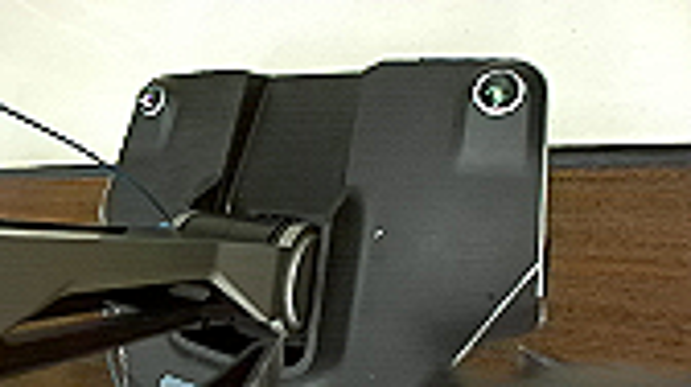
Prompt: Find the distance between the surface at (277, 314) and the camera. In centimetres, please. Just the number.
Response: 37.7

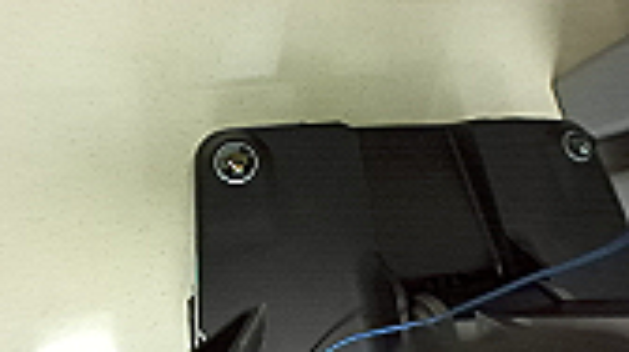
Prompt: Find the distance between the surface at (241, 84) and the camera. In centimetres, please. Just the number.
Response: 76.9

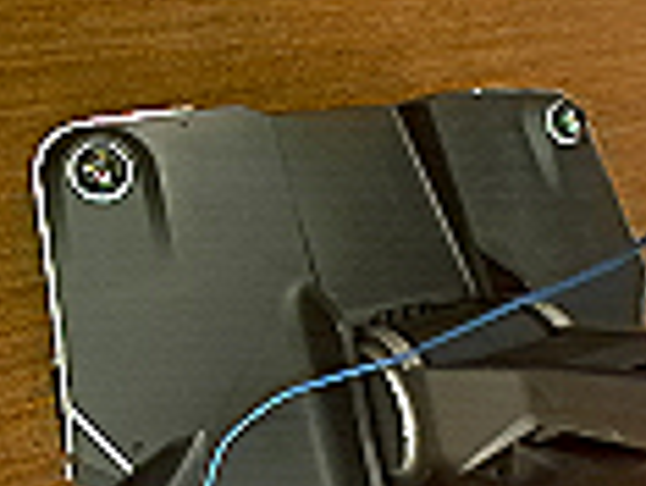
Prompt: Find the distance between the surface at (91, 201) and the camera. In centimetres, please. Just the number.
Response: 41.6

